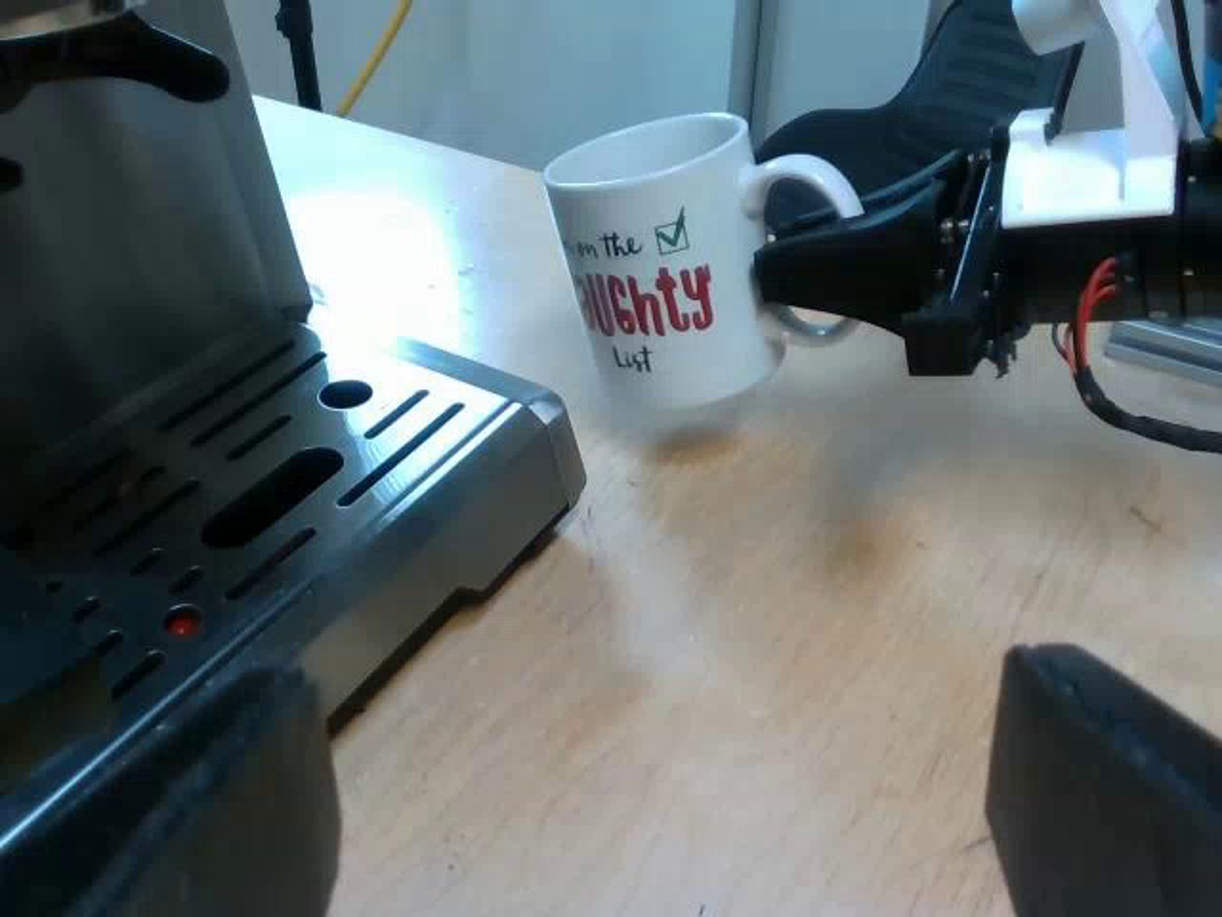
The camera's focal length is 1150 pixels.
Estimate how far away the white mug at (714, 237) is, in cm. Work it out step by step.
Actual size ≈ 11.0 cm
Edge pixels: (681, 117), (755, 382)
Size in pixels = sqrt((755 - 681)^2 + (382 - 117)^2) = 275 px
Depth = focal length * actual size / size in pixels = 1150 * 11.0 / 275 = 46.0 cm
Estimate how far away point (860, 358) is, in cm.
55.4
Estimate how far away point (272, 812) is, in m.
0.10
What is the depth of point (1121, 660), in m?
0.40
